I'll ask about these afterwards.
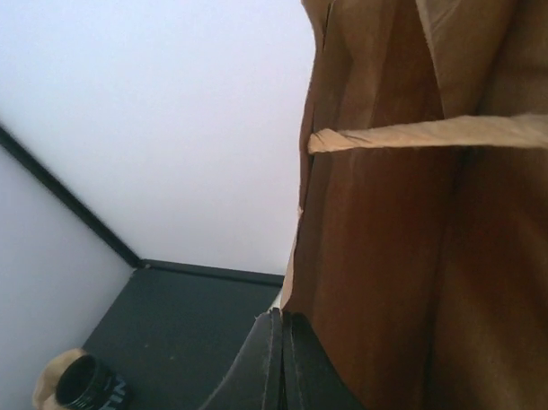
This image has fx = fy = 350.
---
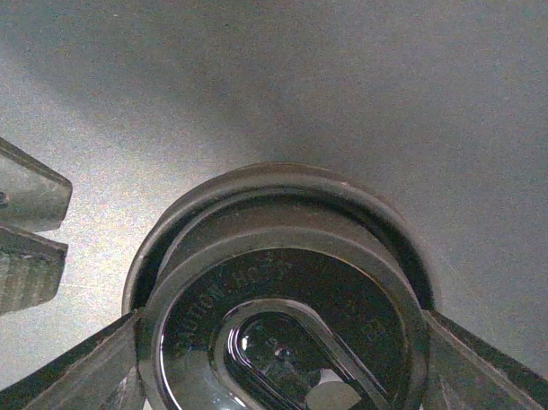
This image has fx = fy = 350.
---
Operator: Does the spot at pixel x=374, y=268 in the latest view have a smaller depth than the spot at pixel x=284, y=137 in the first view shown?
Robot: yep
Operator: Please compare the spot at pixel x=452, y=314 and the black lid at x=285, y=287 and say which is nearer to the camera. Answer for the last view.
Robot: the black lid at x=285, y=287
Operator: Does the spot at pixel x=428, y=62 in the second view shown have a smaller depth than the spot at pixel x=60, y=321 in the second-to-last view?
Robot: yep
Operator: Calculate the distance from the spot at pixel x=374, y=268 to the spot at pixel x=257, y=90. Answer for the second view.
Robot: 12.6 centimeters
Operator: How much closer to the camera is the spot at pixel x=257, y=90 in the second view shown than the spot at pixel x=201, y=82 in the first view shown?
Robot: 27.3 centimeters
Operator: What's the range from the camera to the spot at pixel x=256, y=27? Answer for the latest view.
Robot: 17.2 centimeters
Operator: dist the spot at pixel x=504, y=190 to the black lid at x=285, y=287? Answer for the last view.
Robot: 16.2 centimeters
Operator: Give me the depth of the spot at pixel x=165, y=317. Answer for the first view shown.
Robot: 79.1 centimeters
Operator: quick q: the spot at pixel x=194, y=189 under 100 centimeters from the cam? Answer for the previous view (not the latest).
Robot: yep
